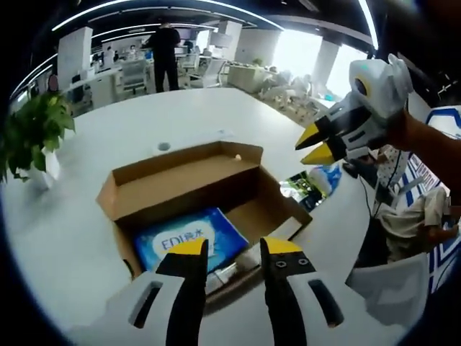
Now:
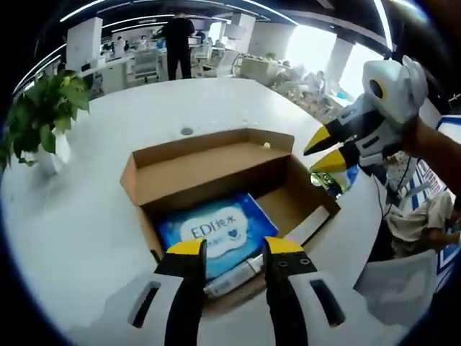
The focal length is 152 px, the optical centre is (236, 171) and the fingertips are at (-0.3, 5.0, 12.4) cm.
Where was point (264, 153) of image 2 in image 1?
[235, 165]
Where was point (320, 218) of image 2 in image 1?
[290, 229]
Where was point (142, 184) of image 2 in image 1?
[120, 200]
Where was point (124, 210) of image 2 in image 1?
[101, 225]
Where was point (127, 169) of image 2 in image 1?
[105, 187]
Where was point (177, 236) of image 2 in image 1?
[150, 248]
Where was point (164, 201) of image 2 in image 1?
[137, 216]
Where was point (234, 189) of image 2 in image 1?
[204, 203]
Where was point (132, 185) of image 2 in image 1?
[111, 202]
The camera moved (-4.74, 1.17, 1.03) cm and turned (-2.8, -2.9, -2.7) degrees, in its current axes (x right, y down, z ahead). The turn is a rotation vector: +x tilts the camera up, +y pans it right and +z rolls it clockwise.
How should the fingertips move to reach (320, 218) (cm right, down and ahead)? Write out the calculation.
Match in image 1: (290, 229)
Lens distortion: too large to triangulate
Depth by eye: about 23.4 cm
Right of the camera: about 15.1 cm
Down from the camera: about 8.3 cm
From the fingertips = (right, down, depth) - fingertips = (15.1, 8.3, 23.4) - (-0.3, 5.0, 12.4) = (15.4, 3.3, 11.0) cm
Would closing now pinch that exact spot? no
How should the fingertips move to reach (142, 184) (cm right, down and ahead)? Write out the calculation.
Match in image 1: (120, 200)
Lens distortion: too large to triangulate
Depth by eye: about 21.3 cm
Right of the camera: about -15.1 cm
Down from the camera: about 2.0 cm
From the fingertips = (right, down, depth) - fingertips = (-15.1, 2.0, 21.3) - (-0.3, 5.0, 12.4) = (-14.8, -3.0, 8.9) cm
Would closing now pinch that exact spot? no
